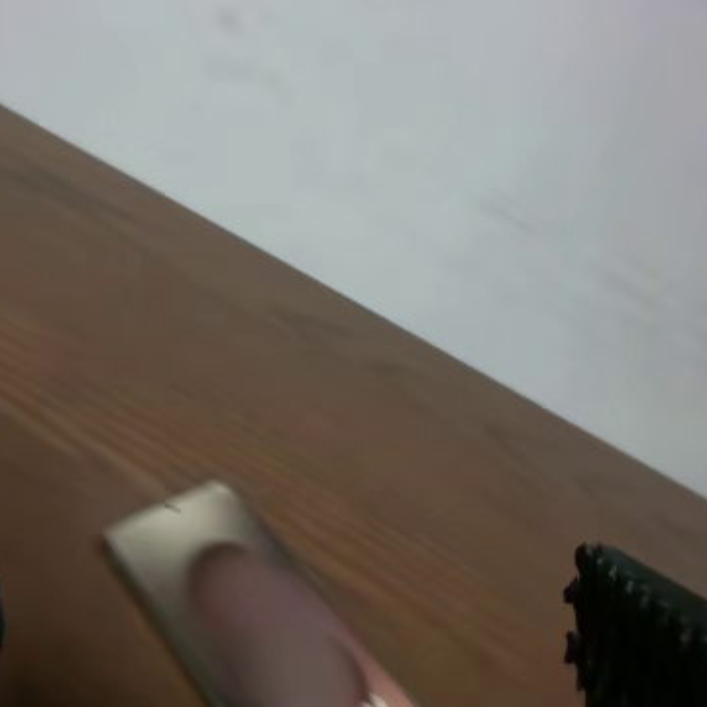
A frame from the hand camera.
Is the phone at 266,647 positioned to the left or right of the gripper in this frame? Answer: Left!
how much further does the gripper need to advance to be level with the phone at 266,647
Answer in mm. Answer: It's 116 millimetres.
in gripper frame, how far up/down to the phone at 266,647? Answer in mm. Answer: Move the gripper 156 millimetres down.
